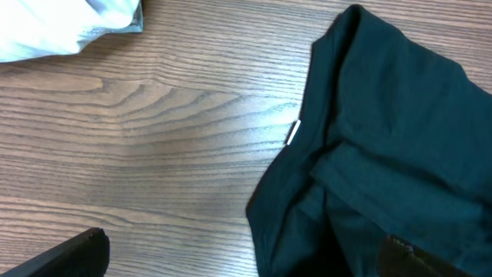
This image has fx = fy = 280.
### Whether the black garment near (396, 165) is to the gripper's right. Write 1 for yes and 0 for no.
1

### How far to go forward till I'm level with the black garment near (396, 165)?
0.169 meters

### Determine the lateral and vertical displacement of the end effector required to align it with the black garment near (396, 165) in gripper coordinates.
right: 0.150 meters, down: 0.067 meters

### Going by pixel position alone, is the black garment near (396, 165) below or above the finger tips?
above

